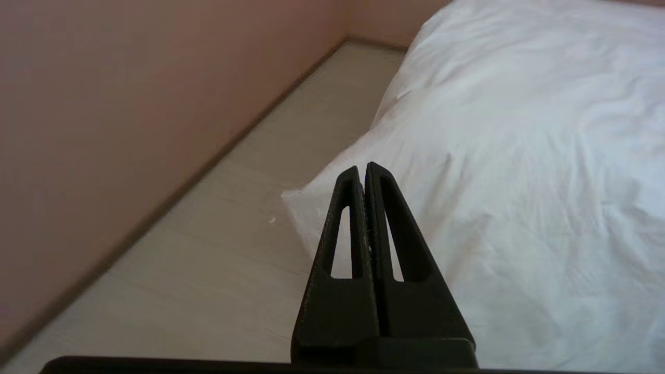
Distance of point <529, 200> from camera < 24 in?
yes

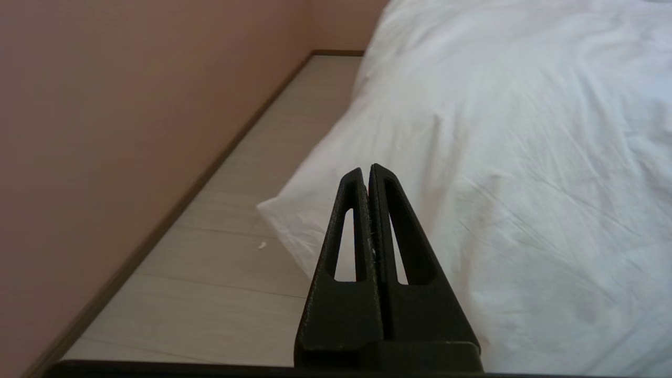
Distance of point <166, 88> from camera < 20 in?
no

